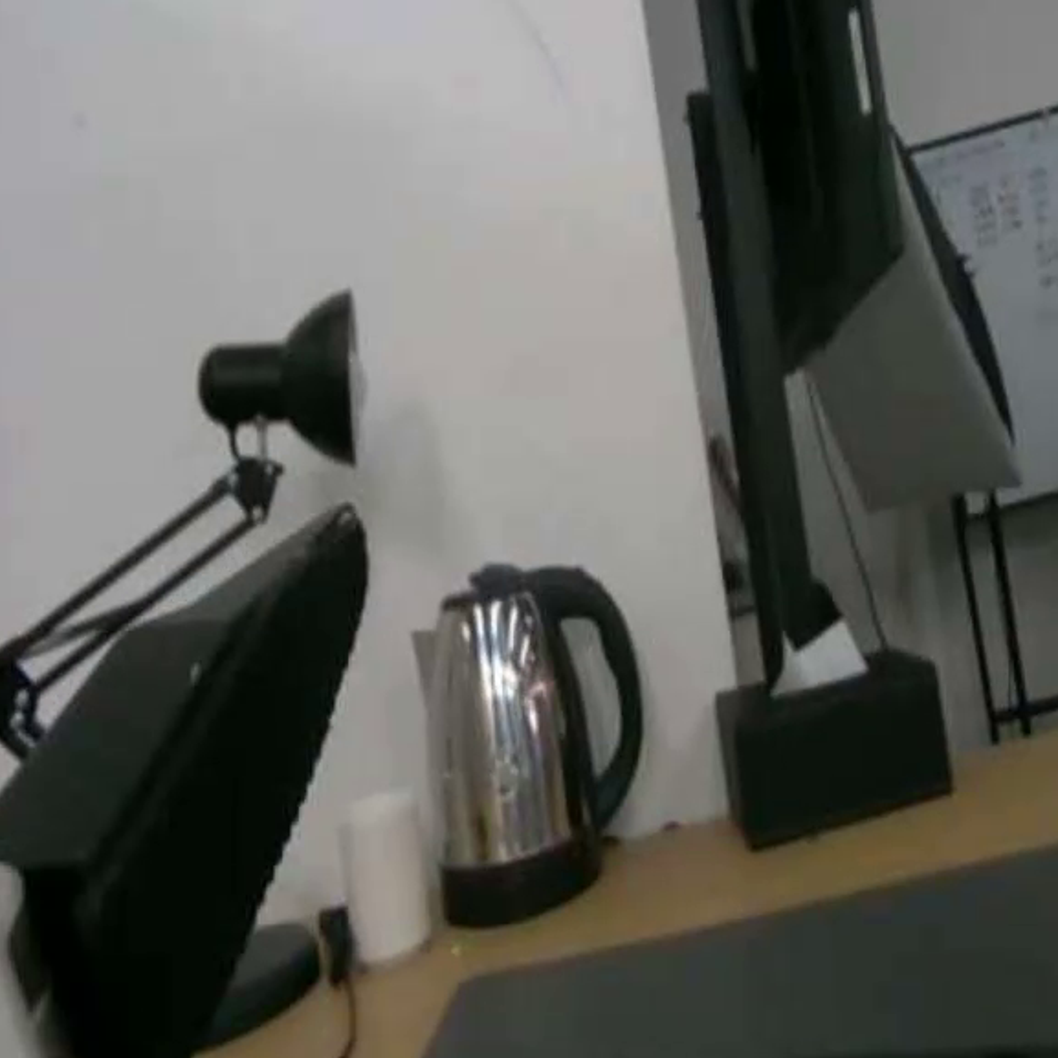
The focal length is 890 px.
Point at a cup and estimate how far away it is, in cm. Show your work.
Pixel: (378, 835)
Opposite edges: (346, 883), (426, 874)
Size in pixels = sqrt((426 - 346)**2 + (883 - 874)**2) = 81 px
Physical size ~ 6.7 cm
Depth = focal length * physical size / size in pixels = 890 * 6.7 / 81 = 73.6 cm
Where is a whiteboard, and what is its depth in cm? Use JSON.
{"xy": [1051, 202], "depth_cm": 275.6}
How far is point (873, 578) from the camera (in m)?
3.176
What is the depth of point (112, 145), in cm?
98.9
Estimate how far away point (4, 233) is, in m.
0.992
